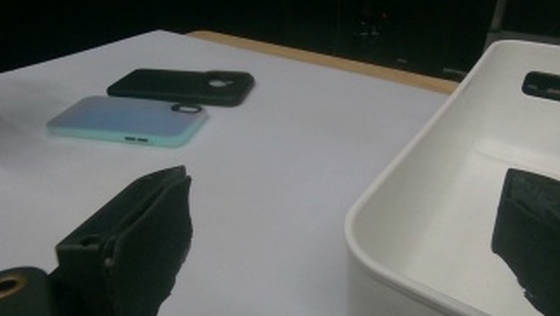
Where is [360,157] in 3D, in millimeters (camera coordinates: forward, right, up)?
(330, 72, 1)

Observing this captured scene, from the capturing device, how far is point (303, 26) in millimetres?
1589

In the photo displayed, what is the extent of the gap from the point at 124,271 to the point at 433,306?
8.0 cm

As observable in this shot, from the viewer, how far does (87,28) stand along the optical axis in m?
1.179

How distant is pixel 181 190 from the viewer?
0.289ft

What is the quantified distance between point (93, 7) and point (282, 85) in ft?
3.209

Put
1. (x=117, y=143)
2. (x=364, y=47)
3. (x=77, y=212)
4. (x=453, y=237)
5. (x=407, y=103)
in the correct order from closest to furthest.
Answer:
(x=453, y=237)
(x=77, y=212)
(x=117, y=143)
(x=407, y=103)
(x=364, y=47)

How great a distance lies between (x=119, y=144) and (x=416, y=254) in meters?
0.281

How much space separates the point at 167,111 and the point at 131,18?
1088 mm

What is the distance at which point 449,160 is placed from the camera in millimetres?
250

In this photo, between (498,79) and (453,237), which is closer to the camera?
(453,237)

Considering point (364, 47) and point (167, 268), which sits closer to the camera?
point (167, 268)

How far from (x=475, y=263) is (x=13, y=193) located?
1.123ft

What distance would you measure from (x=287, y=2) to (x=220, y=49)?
3.459ft

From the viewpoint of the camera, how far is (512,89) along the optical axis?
0.303m

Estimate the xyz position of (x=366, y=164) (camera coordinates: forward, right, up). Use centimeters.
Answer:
(32.1, 7.4, -0.5)

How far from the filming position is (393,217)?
175 mm

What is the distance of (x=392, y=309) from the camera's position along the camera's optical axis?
11.2 cm

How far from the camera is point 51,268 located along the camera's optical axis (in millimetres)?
240

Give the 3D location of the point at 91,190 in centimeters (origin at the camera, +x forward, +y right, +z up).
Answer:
(30.6, -14.8, -2.6)

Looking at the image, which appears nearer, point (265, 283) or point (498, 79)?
point (265, 283)

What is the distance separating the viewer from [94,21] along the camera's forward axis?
1.199 metres

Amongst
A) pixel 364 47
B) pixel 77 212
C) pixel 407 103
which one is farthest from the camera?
pixel 364 47
